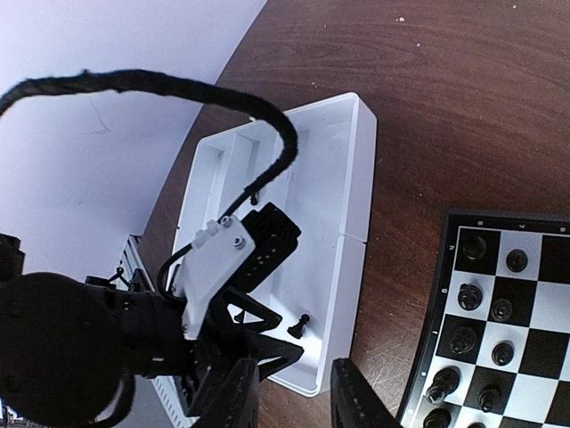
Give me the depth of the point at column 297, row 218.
about 0.320 m

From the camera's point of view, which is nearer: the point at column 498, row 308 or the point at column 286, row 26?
the point at column 498, row 308

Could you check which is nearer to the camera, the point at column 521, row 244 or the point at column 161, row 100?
the point at column 521, row 244

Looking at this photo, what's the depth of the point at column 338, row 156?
about 0.306 m

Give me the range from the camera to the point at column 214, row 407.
about 0.063 m

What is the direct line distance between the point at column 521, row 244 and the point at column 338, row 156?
about 0.195 m

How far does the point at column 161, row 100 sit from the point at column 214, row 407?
about 0.613 m

